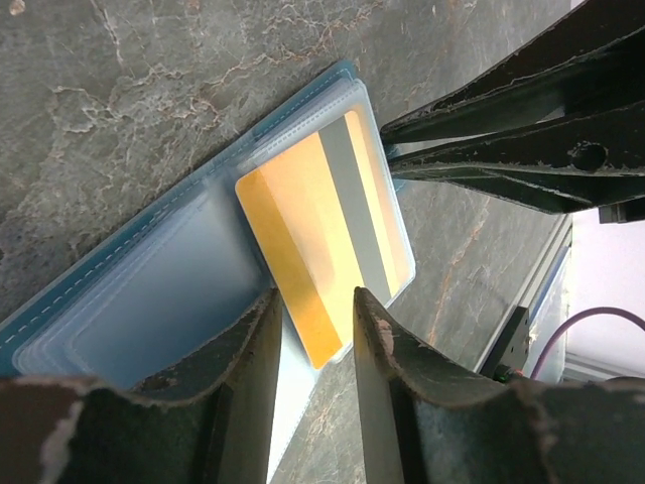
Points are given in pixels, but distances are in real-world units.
What is the distance between pixel (48, 395) and pixel (549, 437), measured point to point? -> 3.7 centimeters
How much larger is the depth of pixel (313, 36) than that of pixel (204, 95)? -> 3.0 centimeters
Could you estimate how far pixel (48, 395) is from the camera? -> 3.3 centimeters
how far apart pixel (411, 269) and pixel (618, 45) -> 11.6 centimeters
